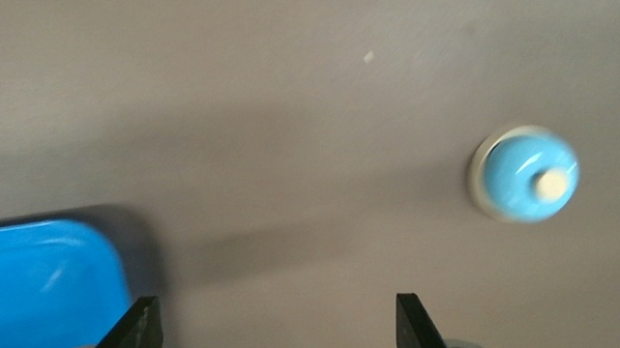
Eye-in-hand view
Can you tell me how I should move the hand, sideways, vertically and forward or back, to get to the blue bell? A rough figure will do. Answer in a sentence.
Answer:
Relative to the jaws and in their own frame, the blue bell is 15 cm to the right, 4 cm up and 9 cm forward.
